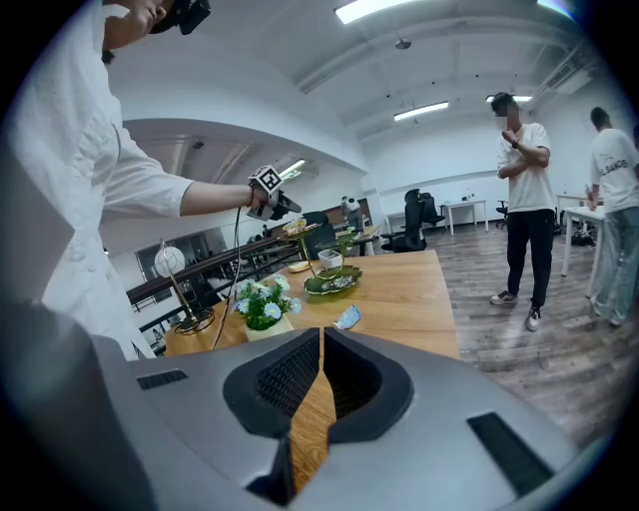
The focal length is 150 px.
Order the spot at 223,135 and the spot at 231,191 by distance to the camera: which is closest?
the spot at 231,191

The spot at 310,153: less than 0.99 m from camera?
nope

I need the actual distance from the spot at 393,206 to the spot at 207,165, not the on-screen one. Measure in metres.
5.6 m

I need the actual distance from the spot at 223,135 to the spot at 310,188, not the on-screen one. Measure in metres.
4.7 m

